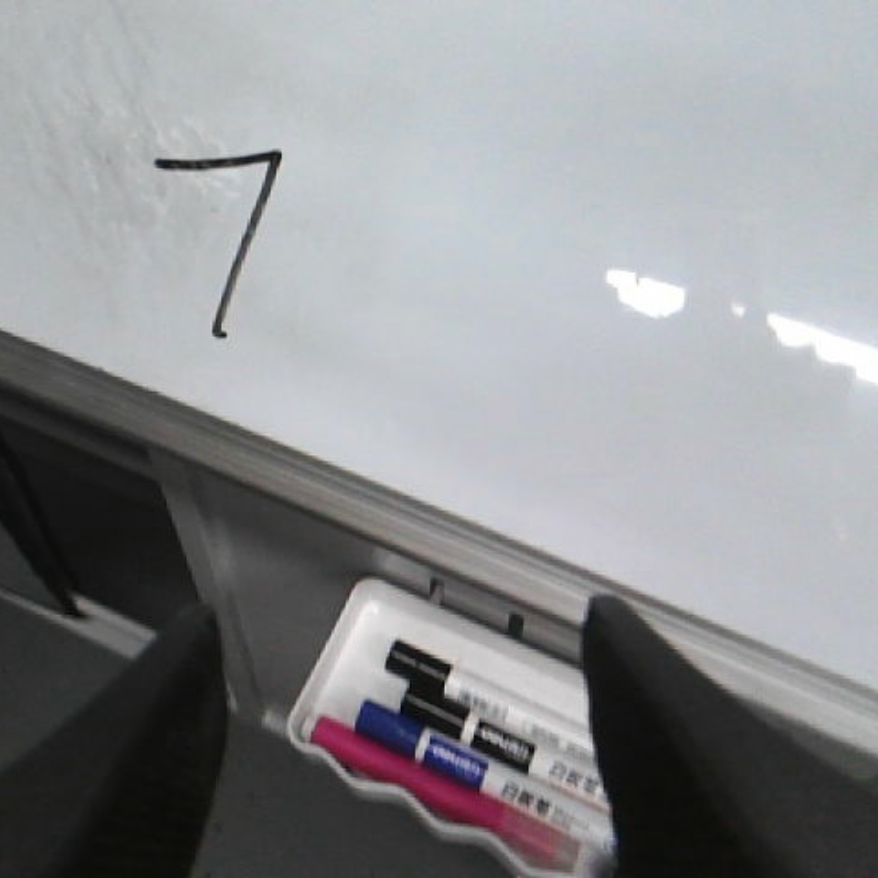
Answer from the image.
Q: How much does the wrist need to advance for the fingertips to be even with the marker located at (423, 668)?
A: 25.7 cm
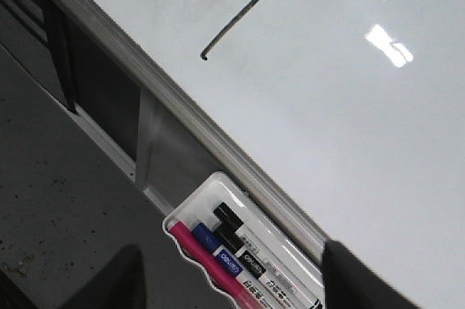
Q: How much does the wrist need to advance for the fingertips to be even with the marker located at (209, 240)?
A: 28.0 cm
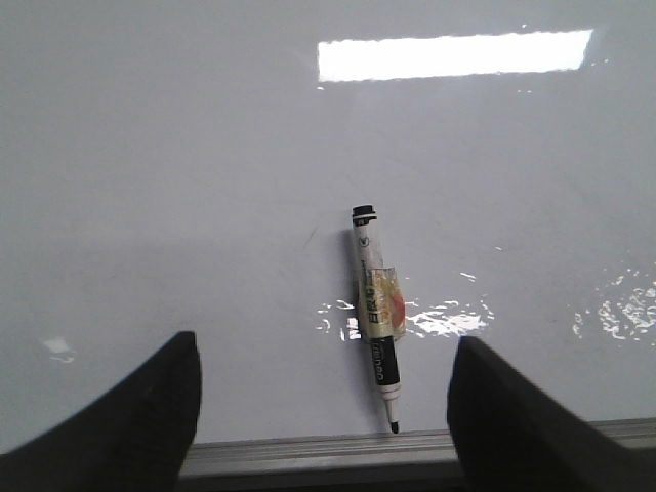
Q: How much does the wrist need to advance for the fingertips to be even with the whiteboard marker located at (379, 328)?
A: 16.2 cm
